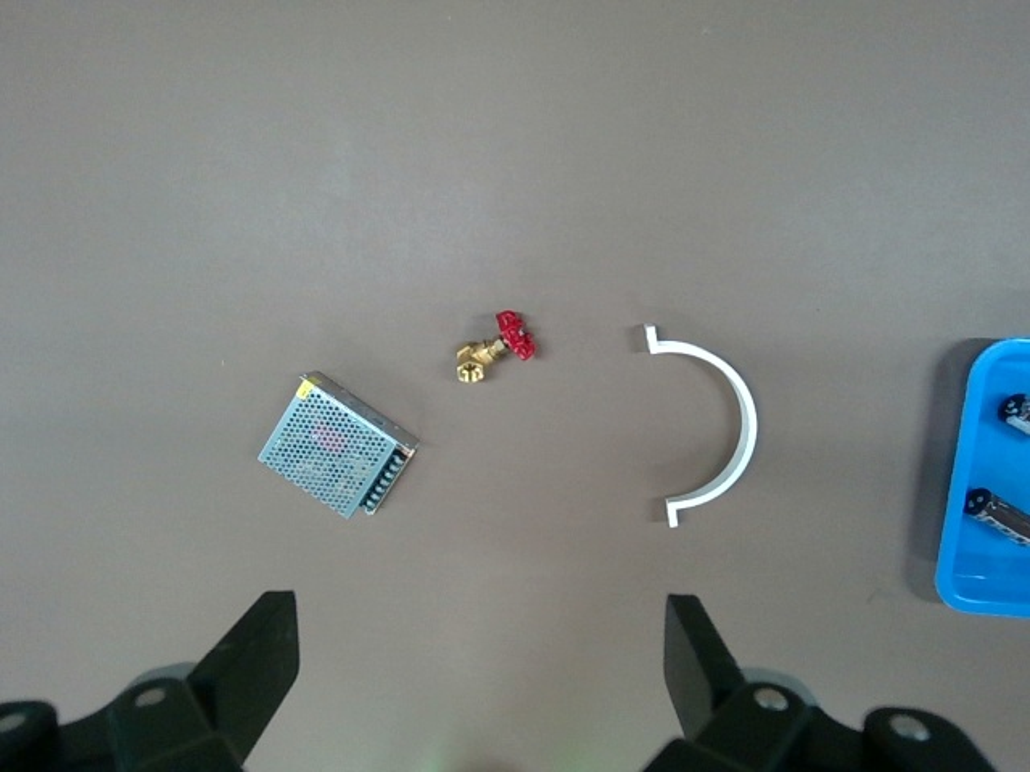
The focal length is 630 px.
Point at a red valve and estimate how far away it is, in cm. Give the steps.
Position in the image: (517, 336)
Edge pixels: (502, 313), (529, 358)
Apparent size = √((529 − 502)² + (358 − 313)²) = 52 px
Physical size ≈ 4.9 cm
Distance from the camera = focal length × physical size / apparent size = 630 × 4.9 / 52 = 59.4 cm
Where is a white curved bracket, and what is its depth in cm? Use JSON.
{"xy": [725, 481], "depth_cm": 59.7}
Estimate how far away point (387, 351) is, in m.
0.627
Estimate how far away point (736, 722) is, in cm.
9.9
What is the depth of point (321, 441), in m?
0.620
